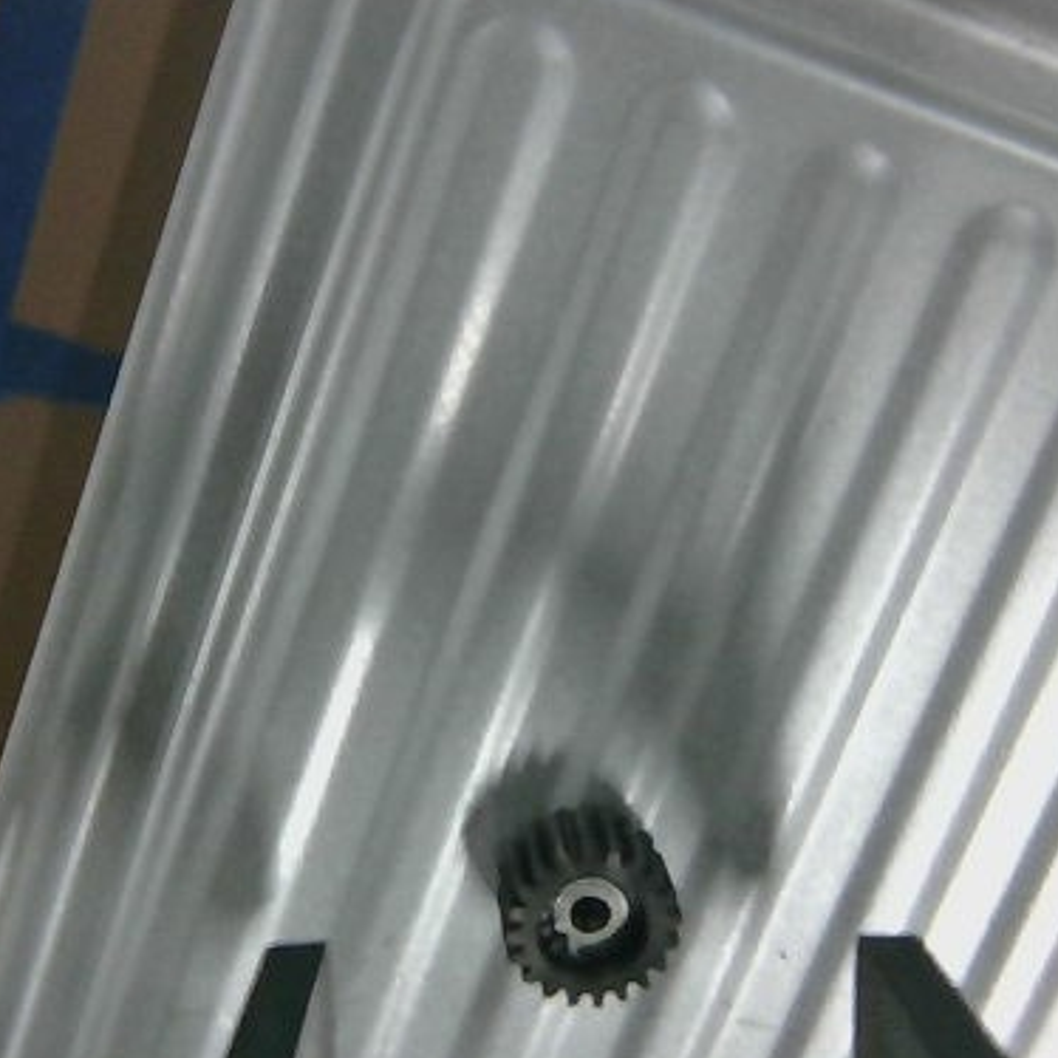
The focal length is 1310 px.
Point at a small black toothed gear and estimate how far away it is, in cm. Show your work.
Pixel: (589, 912)
Edge pixels: (563, 809), (608, 993)
Size in the image = sqrt((608 - 563)^2 + (993 - 809)^2) = 189 px
True size ≈ 2.2 cm
Depth = focal length * true size / size in the image = 1310 * 2.2 / 189 = 15.2 cm
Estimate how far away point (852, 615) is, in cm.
16.2
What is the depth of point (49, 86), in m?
0.15
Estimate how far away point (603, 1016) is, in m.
0.17
